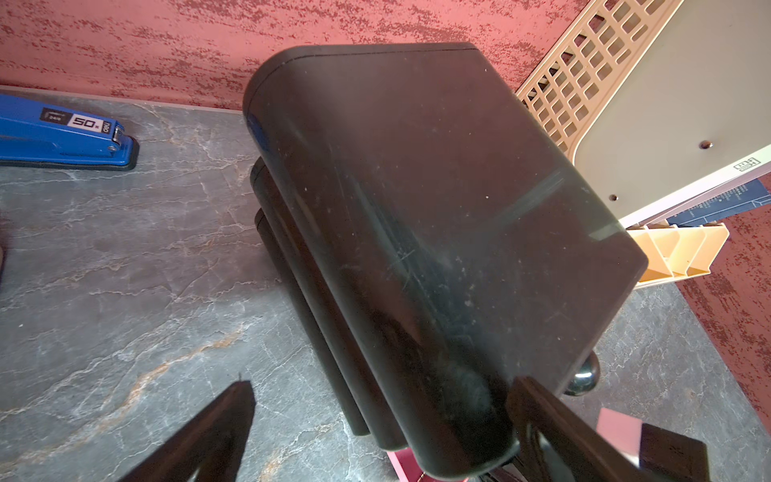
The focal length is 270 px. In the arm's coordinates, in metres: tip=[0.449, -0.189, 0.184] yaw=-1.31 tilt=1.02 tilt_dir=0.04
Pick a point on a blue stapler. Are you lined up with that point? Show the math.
Blue stapler: at (62, 133)
Going straight down, the gripper lands at: (315, 397)
Gap right in the image ≈ -0.234 m
Gap up in the image ≈ 0.178 m
Image right, in the arm's axes = (cos(yaw), sin(yaw)) = (cos(-1.31), sin(-1.31)) = (0.258, -0.966)
Image up, in the arm's axes = (-sin(yaw), cos(yaw)) = (0.966, 0.258)
Move = gap right × image right + gap up × image up = -0.234 × (0.258, -0.966) + 0.178 × (0.966, 0.258) = (0.112, 0.272) m
Goal = tip + move = (0.449, -0.189) + (0.112, 0.272) = (0.561, 0.083) m
Length of the move = √(0.112² + 0.272²) = 0.294 m
Lined up (within 0.02 m)? 0.294 ≥ 0.02, so no
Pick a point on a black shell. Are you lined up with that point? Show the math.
Black shell: at (417, 199)
Going straight down, the gripper lands at: (315, 397)
Gap right in the image ≈ 0.014 m
Gap up in the image ≈ 0.074 m
Image right, in the arm's axes = (cos(yaw), sin(yaw)) = (cos(-1.31), sin(-1.31)) = (0.258, -0.966)
Image up, in the arm's axes = (-sin(yaw), cos(yaw)) = (0.966, 0.258)
Move = gap right × image right + gap up × image up = 0.014 × (0.258, -0.966) + 0.074 × (0.966, 0.258) = (0.075, 0.006) m
Goal = tip + move = (0.449, -0.189) + (0.075, 0.006) = (0.524, -0.183) m
Length of the move = √(0.075² + 0.006²) = 0.075 m
Lined up (within 0.02 m)? 0.075 ≥ 0.02, so no
